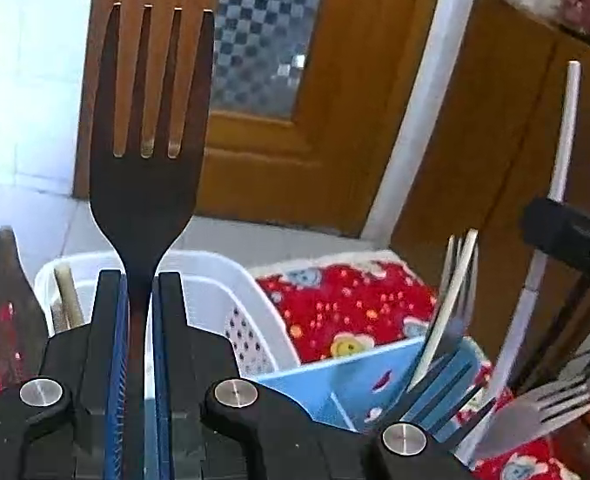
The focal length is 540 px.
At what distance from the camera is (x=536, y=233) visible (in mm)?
192

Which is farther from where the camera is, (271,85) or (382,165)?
(382,165)

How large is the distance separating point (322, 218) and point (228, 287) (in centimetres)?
128.2

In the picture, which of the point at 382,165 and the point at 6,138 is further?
the point at 382,165

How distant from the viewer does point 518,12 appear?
1.03 metres

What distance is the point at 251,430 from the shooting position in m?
0.07

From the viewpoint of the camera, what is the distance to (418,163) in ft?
4.88

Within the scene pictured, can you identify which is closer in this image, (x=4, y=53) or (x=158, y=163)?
(x=158, y=163)

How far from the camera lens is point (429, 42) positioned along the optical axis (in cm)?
136.3

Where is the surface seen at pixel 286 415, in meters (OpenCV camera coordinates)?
(0.000, 0.027, 0.079)

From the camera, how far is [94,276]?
295mm

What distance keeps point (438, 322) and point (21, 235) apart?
1247mm

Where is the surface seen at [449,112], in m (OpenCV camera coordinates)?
(0.400, -0.298, 1.296)

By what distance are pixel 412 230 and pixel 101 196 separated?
1364 millimetres

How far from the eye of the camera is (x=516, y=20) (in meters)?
1.04

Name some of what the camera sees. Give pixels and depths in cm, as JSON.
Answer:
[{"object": "light blue holder", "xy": [338, 392], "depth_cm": 23.0}, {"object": "dark metal fork", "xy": [146, 199], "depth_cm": 12.5}, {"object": "white perforated basket", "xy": [247, 322], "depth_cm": 32.2}]

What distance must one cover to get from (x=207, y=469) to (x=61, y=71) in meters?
1.36

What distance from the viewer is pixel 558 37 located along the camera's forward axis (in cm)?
90.8
